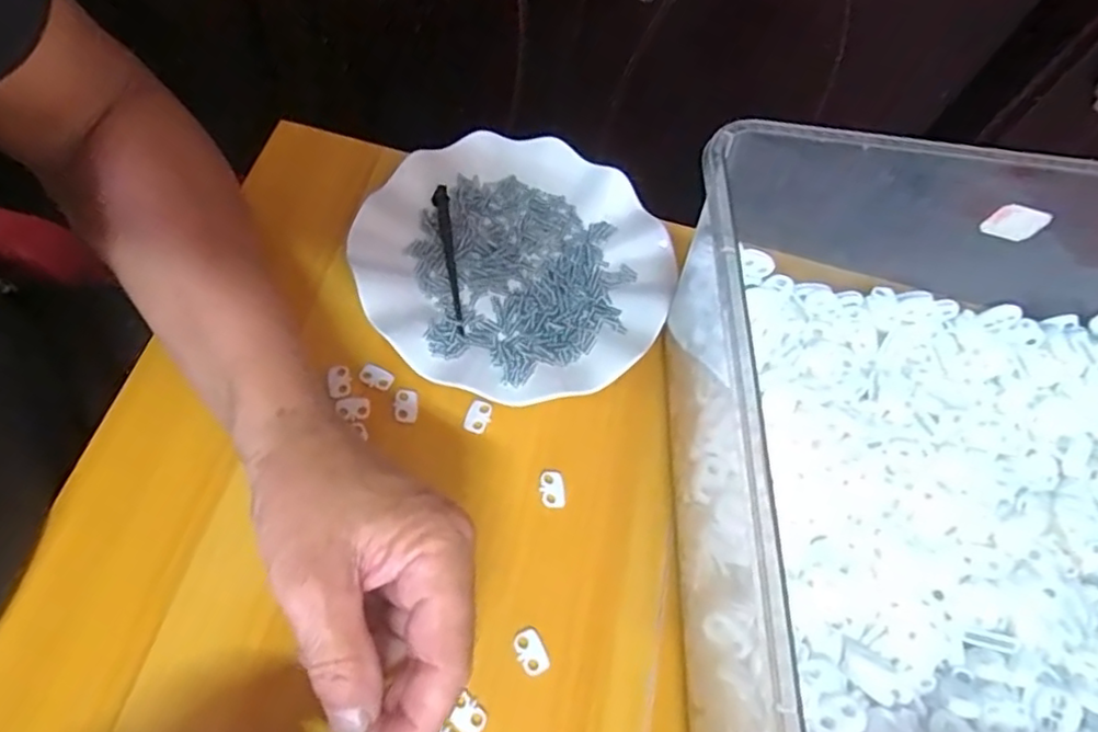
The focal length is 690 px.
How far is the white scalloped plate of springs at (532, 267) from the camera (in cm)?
41.9
